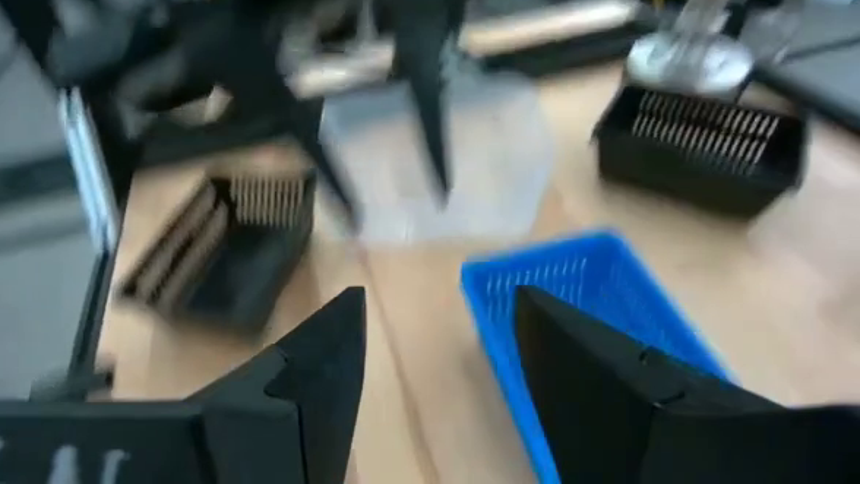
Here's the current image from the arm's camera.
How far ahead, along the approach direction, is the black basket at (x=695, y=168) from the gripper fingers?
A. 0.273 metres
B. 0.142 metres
A. 0.273 metres
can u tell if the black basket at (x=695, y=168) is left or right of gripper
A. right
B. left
A. right
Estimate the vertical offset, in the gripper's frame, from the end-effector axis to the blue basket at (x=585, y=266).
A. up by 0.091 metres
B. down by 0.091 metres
B. down by 0.091 metres
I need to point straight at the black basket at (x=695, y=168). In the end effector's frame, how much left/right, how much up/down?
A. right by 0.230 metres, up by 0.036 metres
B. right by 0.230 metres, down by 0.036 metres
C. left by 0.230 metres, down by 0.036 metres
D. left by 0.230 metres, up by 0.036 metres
B. right by 0.230 metres, down by 0.036 metres
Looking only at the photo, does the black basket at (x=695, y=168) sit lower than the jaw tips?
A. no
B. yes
A. no
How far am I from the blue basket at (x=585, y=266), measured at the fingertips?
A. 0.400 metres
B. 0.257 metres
B. 0.257 metres
